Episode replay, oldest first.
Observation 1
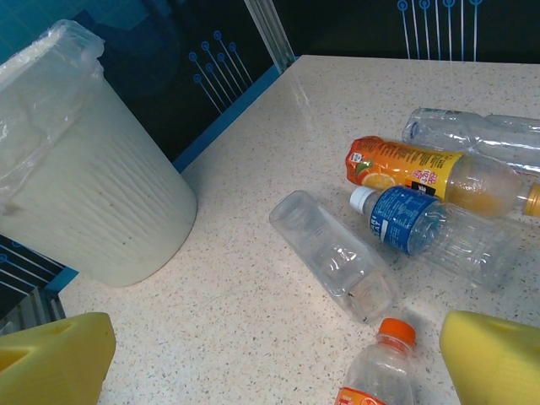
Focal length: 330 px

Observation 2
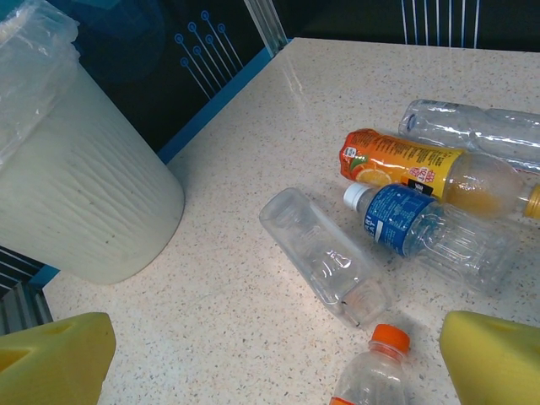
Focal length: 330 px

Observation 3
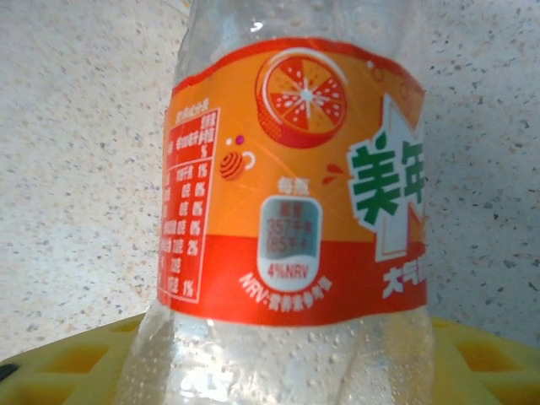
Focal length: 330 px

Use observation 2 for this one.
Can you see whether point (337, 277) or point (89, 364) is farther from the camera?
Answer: point (337, 277)
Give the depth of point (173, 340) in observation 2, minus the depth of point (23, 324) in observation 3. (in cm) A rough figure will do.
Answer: 19
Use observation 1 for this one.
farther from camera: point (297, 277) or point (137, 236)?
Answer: point (137, 236)
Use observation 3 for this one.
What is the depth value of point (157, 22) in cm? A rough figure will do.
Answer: 23
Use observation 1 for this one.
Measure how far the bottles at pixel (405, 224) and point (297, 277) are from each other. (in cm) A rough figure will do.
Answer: 14
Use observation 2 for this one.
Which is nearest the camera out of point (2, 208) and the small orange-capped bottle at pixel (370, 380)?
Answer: small orange-capped bottle at pixel (370, 380)
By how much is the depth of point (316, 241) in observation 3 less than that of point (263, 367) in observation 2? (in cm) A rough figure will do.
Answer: 28
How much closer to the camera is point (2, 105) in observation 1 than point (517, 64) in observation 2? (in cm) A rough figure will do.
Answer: 12
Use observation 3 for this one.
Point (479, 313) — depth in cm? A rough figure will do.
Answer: 14
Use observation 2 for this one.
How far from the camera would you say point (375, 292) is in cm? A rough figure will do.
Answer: 28
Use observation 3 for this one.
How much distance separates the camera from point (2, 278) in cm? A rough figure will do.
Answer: 22
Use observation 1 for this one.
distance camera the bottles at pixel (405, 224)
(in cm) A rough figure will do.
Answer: 31
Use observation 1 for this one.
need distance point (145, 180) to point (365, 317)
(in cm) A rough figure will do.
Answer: 33
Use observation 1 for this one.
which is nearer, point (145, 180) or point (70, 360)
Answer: point (70, 360)
